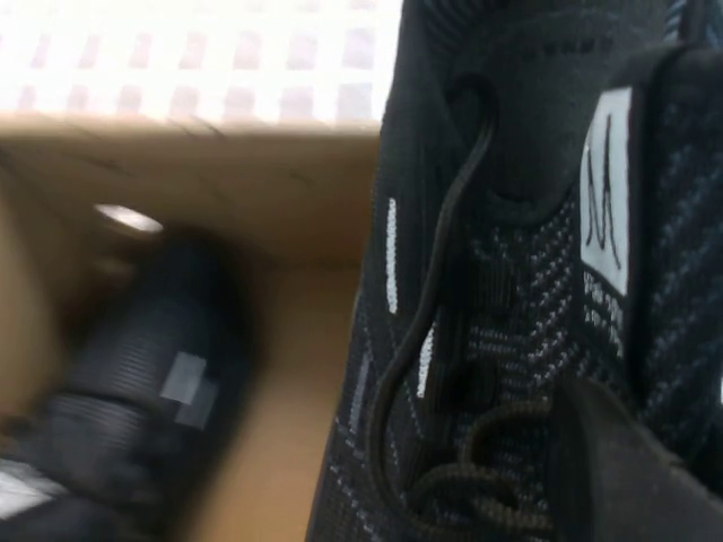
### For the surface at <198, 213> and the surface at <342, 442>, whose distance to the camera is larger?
surface at <198, 213>

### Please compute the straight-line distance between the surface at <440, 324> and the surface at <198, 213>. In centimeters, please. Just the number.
26.3

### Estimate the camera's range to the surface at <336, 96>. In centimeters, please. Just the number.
45.4

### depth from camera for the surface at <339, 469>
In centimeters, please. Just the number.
14.3

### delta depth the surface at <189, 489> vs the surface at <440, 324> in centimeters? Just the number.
20.9

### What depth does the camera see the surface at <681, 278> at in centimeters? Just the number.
9.0

